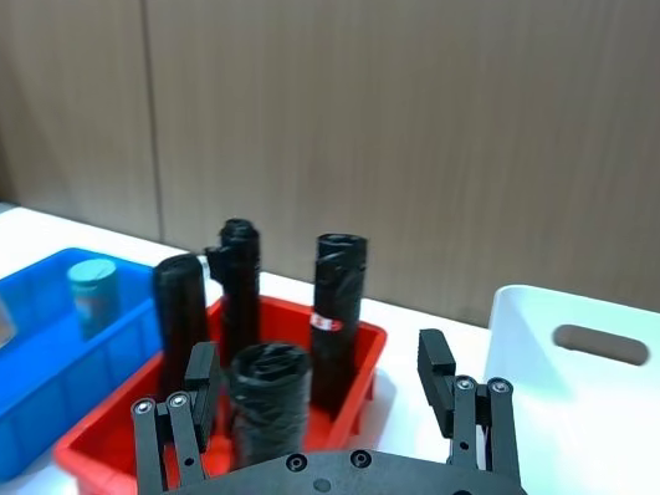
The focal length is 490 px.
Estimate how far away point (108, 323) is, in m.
0.53
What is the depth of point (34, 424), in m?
0.39
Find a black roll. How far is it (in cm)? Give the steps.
Location: (269, 373)
Opposite edges: (233, 406), (308, 401)
Size in pixels = √((308 − 233)² + (406 − 401)²) = 75 px
Real size ≈ 4.3 cm
Depth = focal length × real size / size in pixels = 490 × 4.3 / 75 = 28.1 cm
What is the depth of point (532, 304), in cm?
45.9
